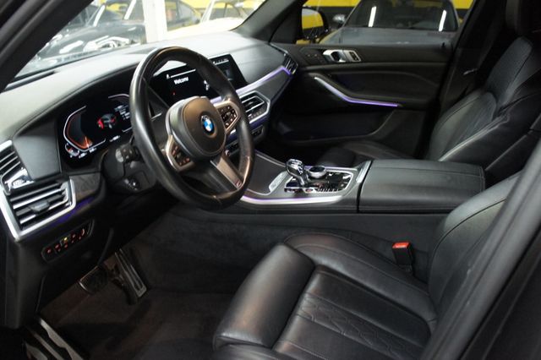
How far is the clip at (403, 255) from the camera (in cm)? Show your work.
Endpoints: (403, 241), (403, 265)
Actual size: about 6.4 cm
Size in pixels = 265 - 241 = 24 px
Focal length: about 410 px
Depth = focal length * actual size / size in pixels = 410 * 6.4 / 24 = 109.3 cm
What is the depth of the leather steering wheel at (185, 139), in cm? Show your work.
Endpoints: (152, 51), (229, 205)
Actual size: about 39.3 cm
Size in pixels = sqrt((229 - 152)^2 + (205 - 51)^2) = 172 px
Depth = focal length * actual size / size in pixels = 410 * 39.3 / 172 = 93.7 cm
